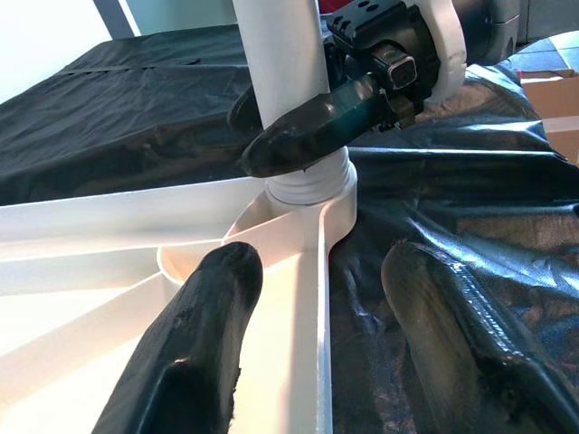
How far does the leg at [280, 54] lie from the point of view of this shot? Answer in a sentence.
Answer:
Measured from the camera, the leg at [280, 54] is 5.9 in away.
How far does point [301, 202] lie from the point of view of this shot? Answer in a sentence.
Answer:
Measured from the camera, point [301, 202] is 7.4 in away.
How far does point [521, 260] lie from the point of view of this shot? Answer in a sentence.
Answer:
Measured from the camera, point [521, 260] is 6.7 in away.
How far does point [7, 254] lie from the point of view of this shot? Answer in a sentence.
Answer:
Measured from the camera, point [7, 254] is 9.2 in away.
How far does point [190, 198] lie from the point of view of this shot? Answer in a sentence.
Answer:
Measured from the camera, point [190, 198] is 8.3 in away.
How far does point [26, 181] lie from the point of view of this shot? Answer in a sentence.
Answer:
Measured from the camera, point [26, 181] is 11.2 in away.
